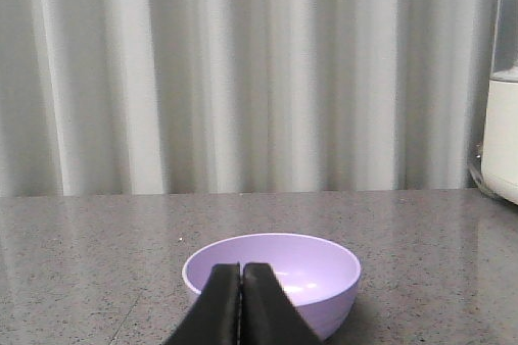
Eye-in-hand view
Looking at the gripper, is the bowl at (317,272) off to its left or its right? right
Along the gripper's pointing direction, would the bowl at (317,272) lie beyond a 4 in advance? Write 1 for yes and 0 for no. 1
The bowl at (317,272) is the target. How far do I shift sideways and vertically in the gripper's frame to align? 2.5 in to the right, 6.2 in down
